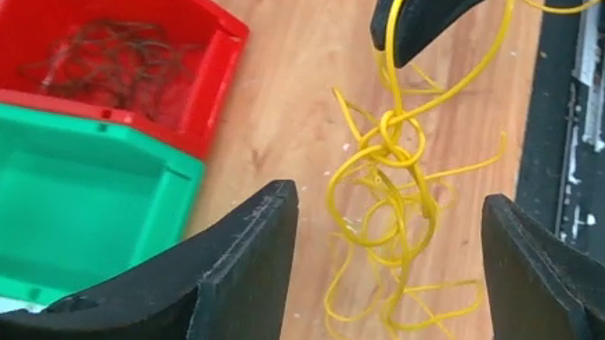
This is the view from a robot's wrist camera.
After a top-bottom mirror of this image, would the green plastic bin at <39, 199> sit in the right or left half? left
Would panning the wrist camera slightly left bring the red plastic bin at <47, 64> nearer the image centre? yes
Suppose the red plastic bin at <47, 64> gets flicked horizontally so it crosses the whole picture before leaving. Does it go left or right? right
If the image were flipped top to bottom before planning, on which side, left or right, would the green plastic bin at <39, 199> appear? left
